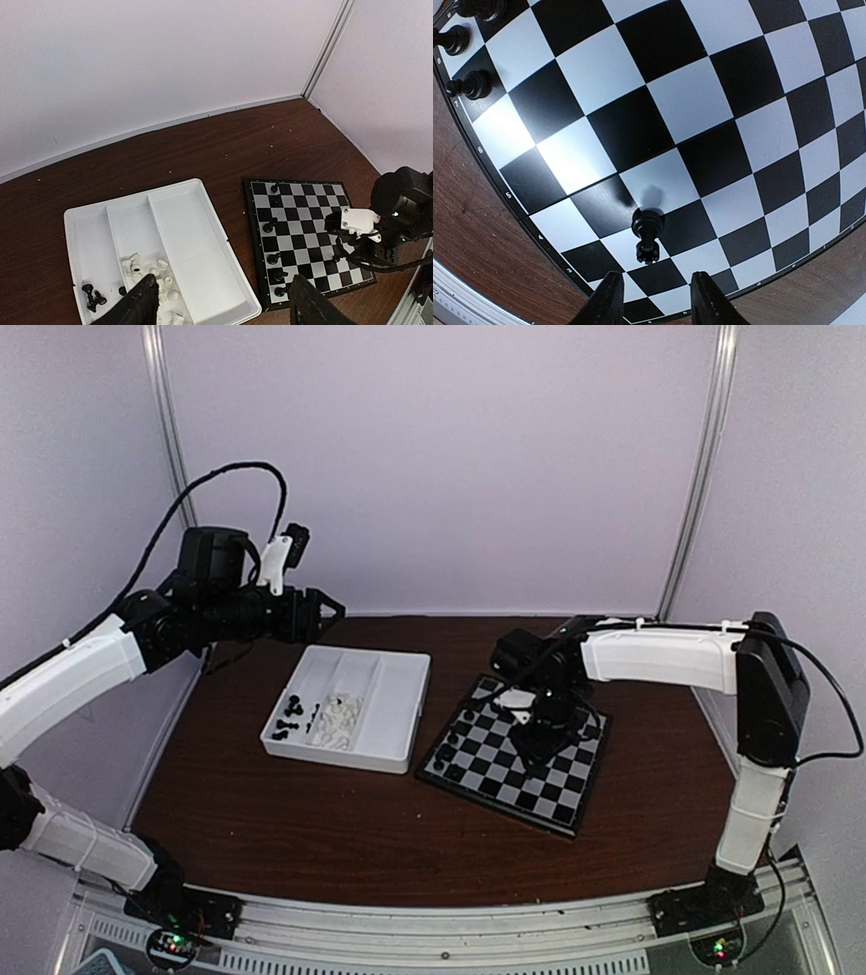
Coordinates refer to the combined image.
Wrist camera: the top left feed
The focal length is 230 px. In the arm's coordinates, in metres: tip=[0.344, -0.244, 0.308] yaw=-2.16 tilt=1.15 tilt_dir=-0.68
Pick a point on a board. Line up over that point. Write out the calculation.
Board: at (305, 203)
Going straight down, the gripper lands at: (189, 318)
Gap right in the image ≈ 0.234 m
Gap up in the image ≈ 0.240 m
Image right, in the arm's axes = (cos(yaw), sin(yaw)) = (cos(-2.16), sin(-2.16)) = (-0.556, -0.831)
Image up, in the arm's axes = (-sin(yaw), cos(yaw)) = (0.831, -0.556)
Move = gap right × image right + gap up × image up = 0.234 × (-0.556, -0.831) + 0.240 × (0.831, -0.556) = (0.069, -0.328) m
New position = tip + move = (0.344, -0.244) + (0.069, -0.328) = (0.413, -0.572) m
Distance to move = √(0.069² + (-0.328)²) = 0.335 m
Already lined up (within 0.02 m)? 0.335 ≥ 0.02, so no
